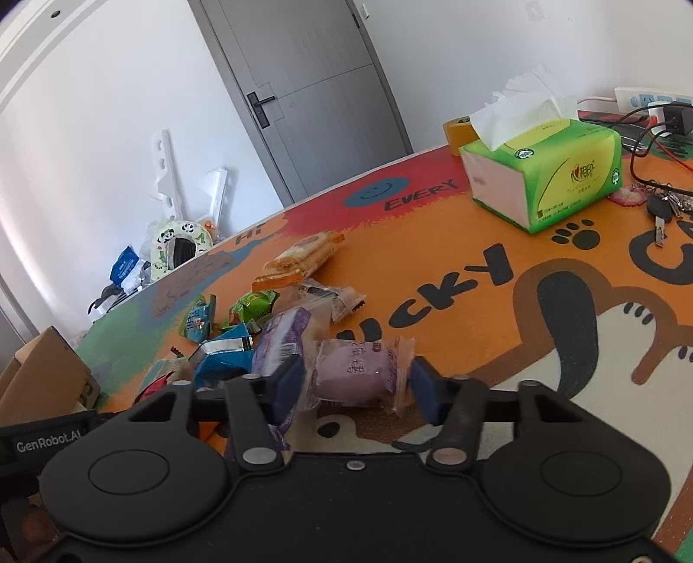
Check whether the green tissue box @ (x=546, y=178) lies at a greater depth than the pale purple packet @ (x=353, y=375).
Yes.
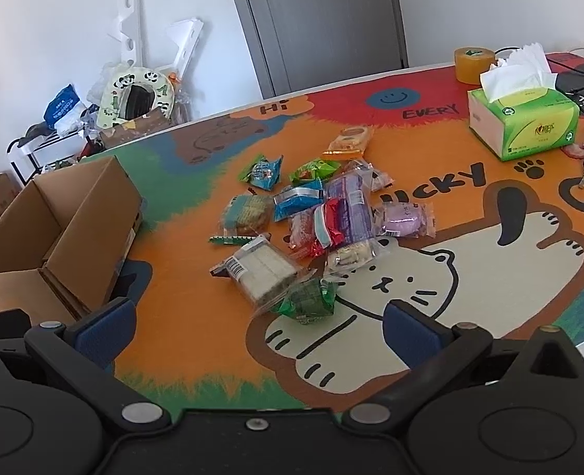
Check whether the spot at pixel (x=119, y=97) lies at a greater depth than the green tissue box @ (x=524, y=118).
Yes.
